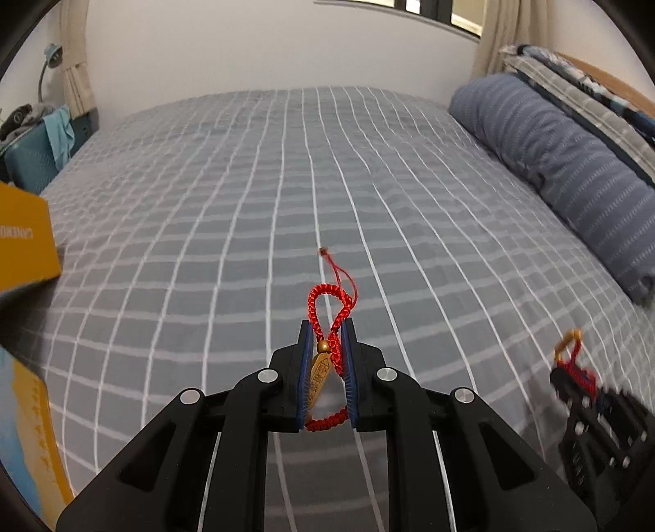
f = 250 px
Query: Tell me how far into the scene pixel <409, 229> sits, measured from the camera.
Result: 29.6 centimetres
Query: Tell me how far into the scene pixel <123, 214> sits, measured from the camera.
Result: 30.3 centimetres
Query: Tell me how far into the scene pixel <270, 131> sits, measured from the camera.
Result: 54.6 centimetres
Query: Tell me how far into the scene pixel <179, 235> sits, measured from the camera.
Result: 26.6 centimetres
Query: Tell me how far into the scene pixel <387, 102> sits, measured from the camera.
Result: 70.0 centimetres
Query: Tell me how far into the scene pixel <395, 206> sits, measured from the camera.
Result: 33.6 centimetres
